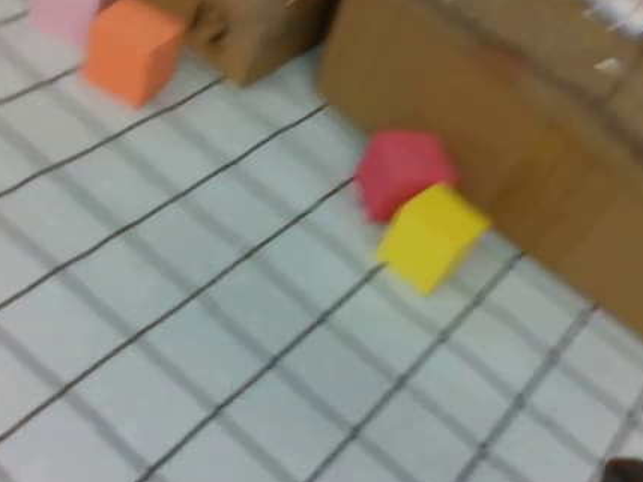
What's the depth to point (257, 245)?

44.0 cm

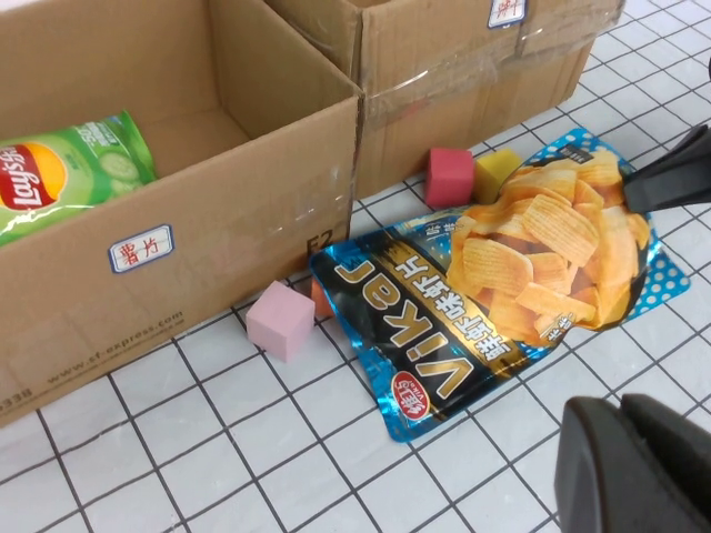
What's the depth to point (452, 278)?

49.2 cm

